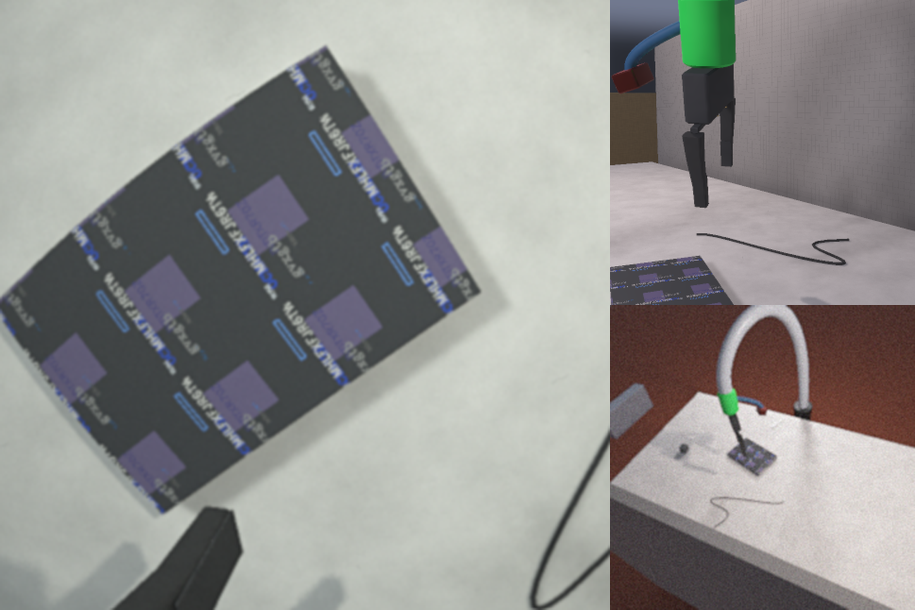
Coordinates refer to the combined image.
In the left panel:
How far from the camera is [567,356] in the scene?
26.1 cm

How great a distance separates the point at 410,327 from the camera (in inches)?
9.46

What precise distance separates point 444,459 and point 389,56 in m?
0.192

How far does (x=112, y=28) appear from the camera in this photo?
22.8 centimetres

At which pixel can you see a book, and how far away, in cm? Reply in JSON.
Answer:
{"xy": [238, 282], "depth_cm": 23.6}

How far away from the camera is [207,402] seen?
24.6 centimetres

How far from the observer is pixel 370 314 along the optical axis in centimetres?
23.9

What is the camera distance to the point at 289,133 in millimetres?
224

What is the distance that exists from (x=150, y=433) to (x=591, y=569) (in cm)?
26.0

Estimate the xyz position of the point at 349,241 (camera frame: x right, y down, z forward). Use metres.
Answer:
(0.018, -0.026, 0.233)

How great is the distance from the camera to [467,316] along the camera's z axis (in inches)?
10.09

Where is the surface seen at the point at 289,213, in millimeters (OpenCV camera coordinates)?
(-7, -36, 230)

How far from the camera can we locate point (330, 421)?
0.873 ft
